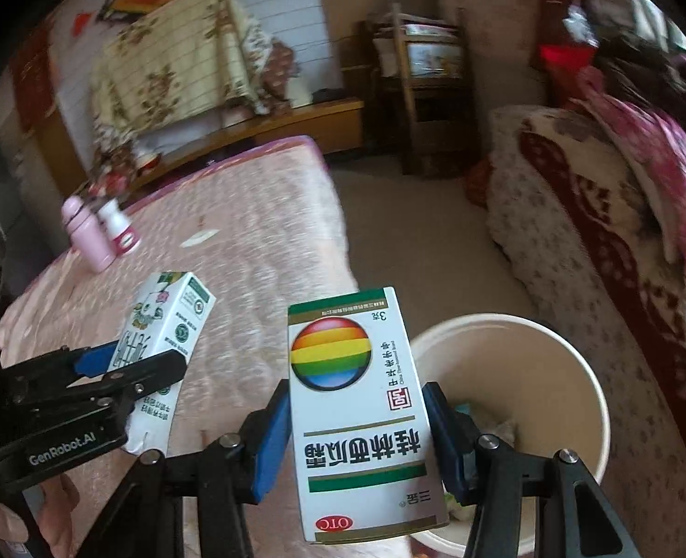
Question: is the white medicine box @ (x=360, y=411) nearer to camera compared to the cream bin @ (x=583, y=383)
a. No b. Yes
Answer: b.

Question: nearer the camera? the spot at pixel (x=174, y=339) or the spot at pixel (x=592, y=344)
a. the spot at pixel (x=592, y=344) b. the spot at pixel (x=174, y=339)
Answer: b.

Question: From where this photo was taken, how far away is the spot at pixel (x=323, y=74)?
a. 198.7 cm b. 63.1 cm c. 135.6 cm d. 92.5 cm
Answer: c.

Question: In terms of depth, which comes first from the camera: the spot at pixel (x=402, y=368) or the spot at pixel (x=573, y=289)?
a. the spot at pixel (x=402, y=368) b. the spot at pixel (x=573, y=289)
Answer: a.

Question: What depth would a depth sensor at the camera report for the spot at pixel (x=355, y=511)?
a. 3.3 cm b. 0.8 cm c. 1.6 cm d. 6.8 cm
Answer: d.

